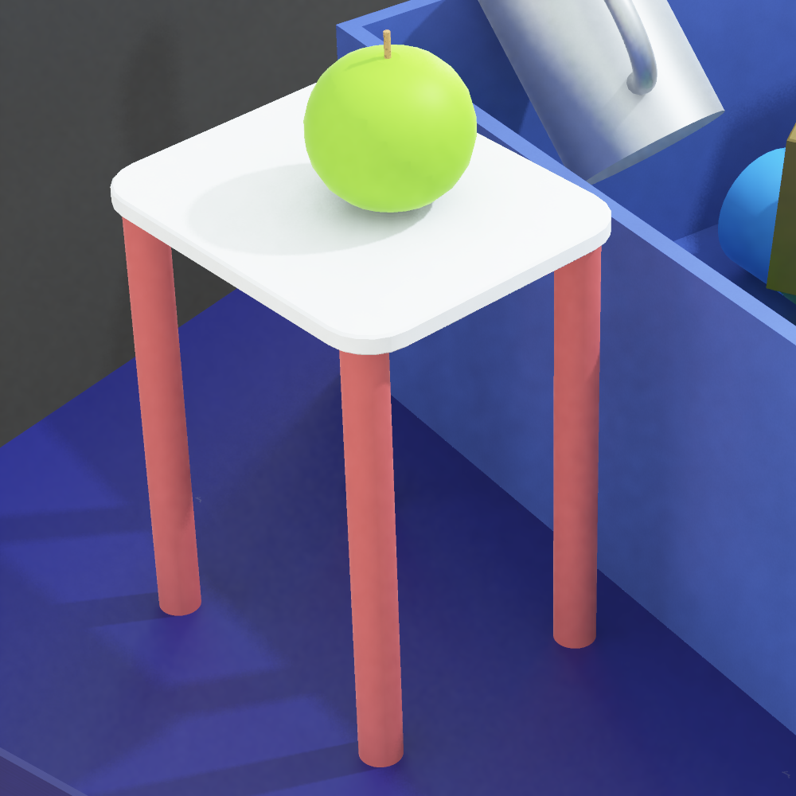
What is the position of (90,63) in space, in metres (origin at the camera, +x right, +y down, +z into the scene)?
(-0.159, -0.173, 1.507)

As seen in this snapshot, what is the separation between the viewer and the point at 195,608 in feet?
3.850

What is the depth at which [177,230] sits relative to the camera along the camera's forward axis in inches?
40.93

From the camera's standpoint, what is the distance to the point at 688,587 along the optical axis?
1.133 m

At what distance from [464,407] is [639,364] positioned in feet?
0.487

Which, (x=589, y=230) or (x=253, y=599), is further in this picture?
(x=253, y=599)

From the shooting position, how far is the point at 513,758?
1.096m

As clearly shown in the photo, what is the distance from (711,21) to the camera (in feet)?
4.376

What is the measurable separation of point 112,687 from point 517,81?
1.097ft

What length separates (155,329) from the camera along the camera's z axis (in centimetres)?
109.4

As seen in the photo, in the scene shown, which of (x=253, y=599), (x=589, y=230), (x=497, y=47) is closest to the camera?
(x=589, y=230)

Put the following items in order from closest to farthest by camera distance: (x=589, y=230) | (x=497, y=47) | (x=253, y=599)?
(x=589, y=230) < (x=253, y=599) < (x=497, y=47)

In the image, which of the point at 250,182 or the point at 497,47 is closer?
the point at 250,182

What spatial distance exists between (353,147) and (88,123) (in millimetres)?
533

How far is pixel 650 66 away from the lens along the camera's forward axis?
1173mm

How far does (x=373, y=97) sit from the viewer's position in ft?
3.312

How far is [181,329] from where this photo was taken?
4.409ft

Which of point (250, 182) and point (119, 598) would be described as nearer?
point (250, 182)

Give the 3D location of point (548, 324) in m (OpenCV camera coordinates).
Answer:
(0.059, -0.029, 1.156)

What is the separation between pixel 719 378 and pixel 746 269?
0.953 feet

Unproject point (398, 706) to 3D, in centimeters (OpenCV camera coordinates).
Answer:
(0.0, 11.4, 108.2)

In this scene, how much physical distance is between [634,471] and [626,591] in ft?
0.204

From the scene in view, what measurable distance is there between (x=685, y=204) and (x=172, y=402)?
1.183ft
